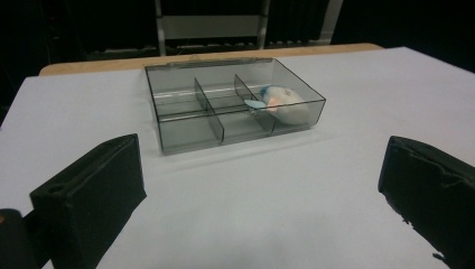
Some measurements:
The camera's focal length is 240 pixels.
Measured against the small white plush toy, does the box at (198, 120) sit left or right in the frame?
left
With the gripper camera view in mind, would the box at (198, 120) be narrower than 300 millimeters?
Yes
